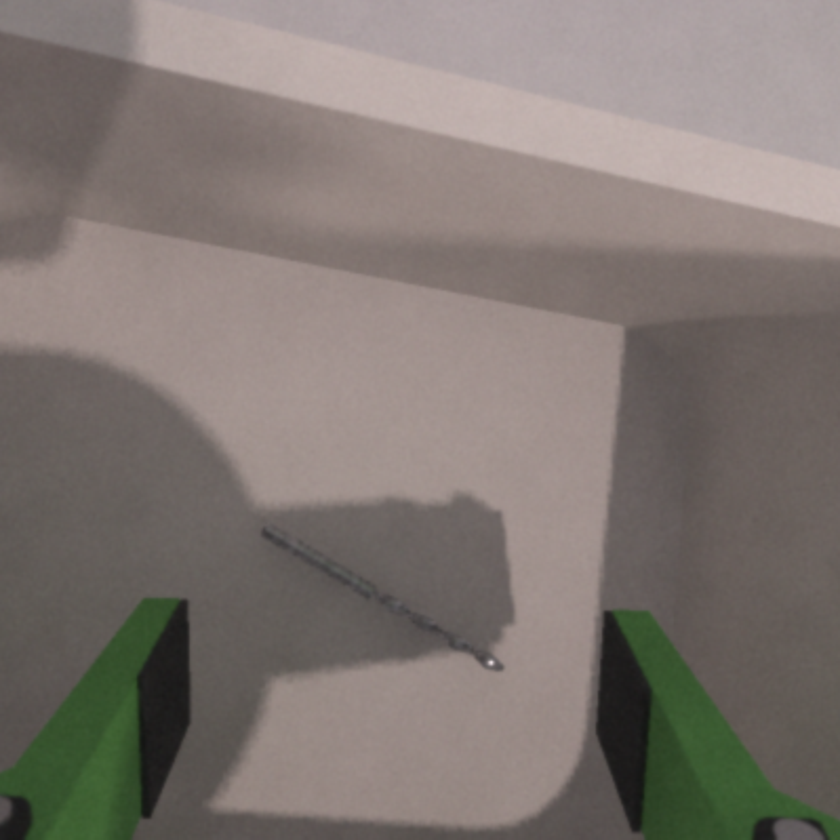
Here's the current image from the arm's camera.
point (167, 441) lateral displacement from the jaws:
4 centimetres left.
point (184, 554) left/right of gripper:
Left.
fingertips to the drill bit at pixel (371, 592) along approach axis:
3 centimetres.
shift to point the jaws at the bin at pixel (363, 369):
1 centimetre left and 4 centimetres up.
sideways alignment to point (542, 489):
3 centimetres right.
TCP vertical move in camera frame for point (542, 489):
Up.
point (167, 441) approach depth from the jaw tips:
3 centimetres.
